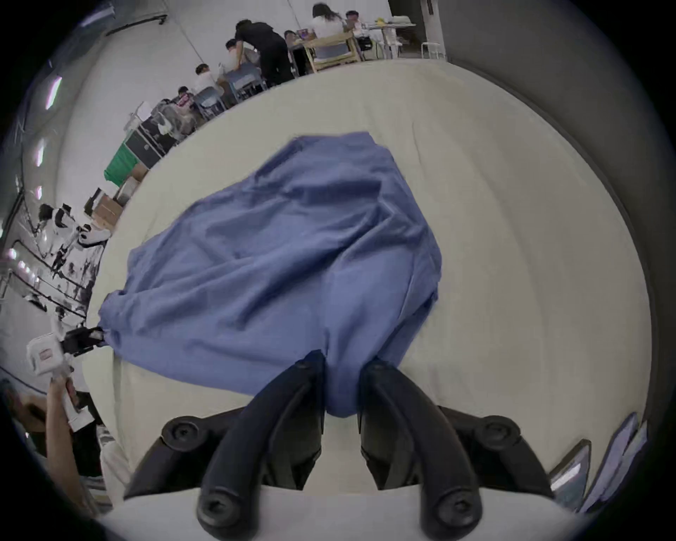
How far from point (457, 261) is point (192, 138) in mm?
1257

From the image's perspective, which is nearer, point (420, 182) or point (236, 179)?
point (420, 182)

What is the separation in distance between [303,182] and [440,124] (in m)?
0.249

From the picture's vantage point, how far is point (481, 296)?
0.440 feet

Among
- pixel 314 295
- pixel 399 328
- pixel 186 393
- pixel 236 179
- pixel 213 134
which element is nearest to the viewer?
pixel 399 328

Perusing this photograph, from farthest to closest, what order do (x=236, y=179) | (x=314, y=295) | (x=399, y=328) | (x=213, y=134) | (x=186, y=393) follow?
(x=213, y=134) → (x=236, y=179) → (x=186, y=393) → (x=314, y=295) → (x=399, y=328)

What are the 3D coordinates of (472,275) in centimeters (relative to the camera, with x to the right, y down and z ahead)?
(11.2, 0.4, 14.3)

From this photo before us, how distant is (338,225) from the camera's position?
153mm

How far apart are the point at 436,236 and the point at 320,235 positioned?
10.2cm

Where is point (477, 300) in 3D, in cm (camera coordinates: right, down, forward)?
(11.2, 2.4, 13.4)

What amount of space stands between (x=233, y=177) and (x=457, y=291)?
0.375m

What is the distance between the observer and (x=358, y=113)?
295 mm

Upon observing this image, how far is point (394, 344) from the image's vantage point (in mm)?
115

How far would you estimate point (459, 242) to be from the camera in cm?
15.6

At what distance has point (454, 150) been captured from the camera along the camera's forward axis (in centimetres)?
20.2

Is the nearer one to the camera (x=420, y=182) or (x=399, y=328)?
(x=399, y=328)

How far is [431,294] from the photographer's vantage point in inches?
4.98

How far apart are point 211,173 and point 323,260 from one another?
0.398 metres

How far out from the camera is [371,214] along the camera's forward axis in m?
0.150

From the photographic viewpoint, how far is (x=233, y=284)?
15.1 cm

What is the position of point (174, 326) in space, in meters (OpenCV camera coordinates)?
(-0.166, 0.057, 0.154)

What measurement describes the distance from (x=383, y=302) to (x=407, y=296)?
16 millimetres

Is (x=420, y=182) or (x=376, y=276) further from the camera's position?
(x=420, y=182)
